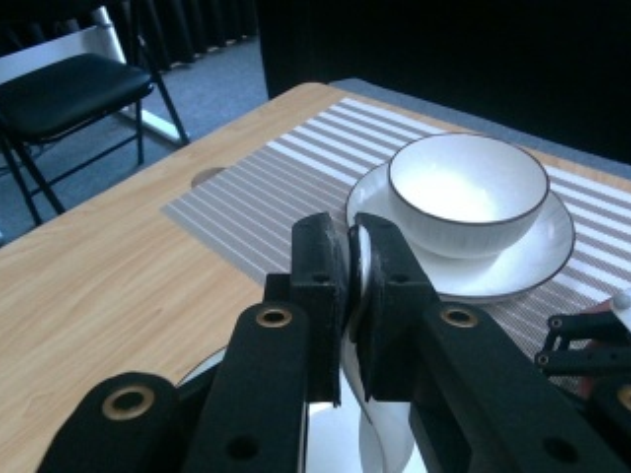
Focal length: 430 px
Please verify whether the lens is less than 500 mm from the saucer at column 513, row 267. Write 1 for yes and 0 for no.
1
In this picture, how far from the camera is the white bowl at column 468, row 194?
363 mm
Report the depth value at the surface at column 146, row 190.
459 mm
